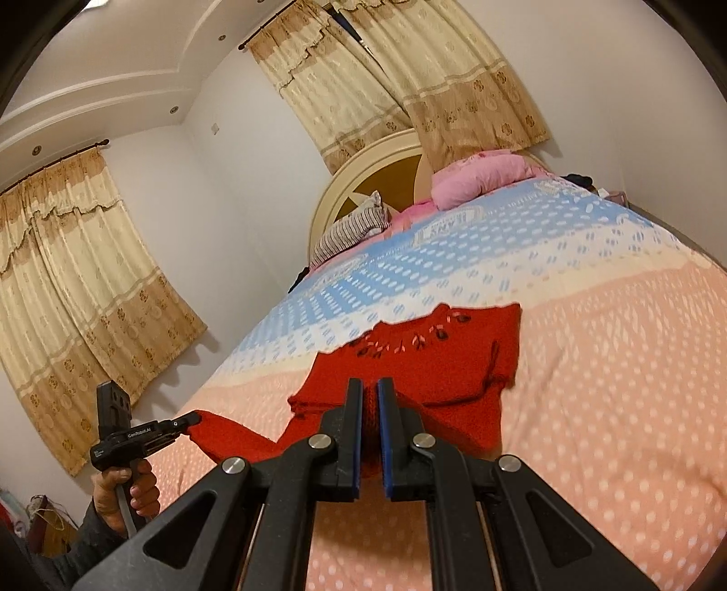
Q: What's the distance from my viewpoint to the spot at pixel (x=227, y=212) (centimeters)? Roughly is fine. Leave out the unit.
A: 232
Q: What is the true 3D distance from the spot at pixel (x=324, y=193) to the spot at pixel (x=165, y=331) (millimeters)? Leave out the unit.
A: 1533
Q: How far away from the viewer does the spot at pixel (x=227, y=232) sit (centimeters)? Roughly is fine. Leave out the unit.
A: 228
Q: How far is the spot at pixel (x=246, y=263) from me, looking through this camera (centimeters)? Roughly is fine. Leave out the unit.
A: 238
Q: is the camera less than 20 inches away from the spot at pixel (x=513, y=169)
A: no
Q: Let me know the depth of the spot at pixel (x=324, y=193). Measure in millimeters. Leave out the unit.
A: 1968
